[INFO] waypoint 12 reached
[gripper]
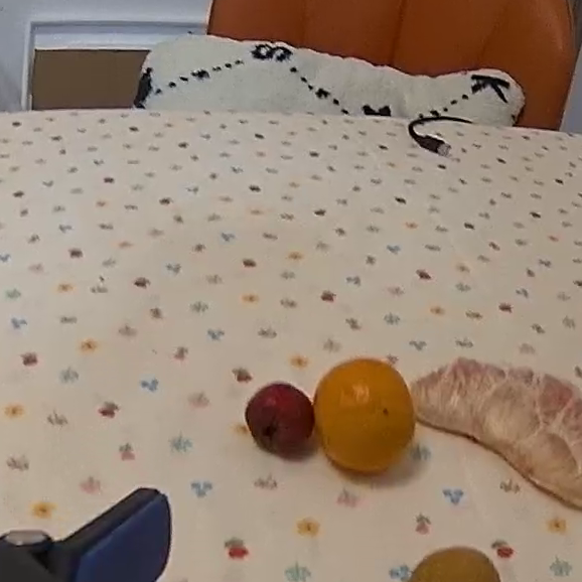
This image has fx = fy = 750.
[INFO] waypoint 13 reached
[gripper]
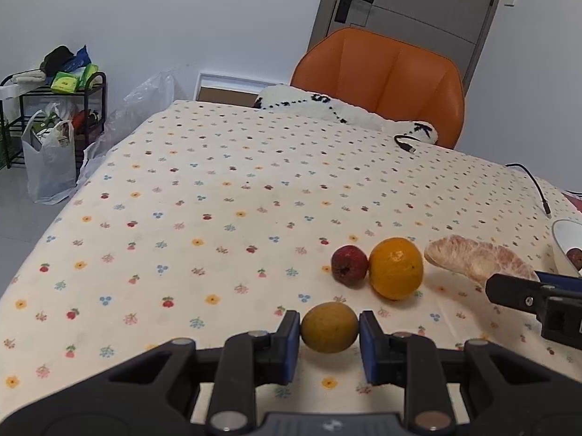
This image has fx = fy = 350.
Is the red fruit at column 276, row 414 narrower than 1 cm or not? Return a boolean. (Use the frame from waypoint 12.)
False

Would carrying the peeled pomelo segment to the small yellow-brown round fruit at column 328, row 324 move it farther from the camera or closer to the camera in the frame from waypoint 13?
closer

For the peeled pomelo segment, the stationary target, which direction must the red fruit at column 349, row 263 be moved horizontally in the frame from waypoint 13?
right

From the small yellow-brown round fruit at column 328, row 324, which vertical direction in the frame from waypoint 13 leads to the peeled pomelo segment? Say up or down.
up

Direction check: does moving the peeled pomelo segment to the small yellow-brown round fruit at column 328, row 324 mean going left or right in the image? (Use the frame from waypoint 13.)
left

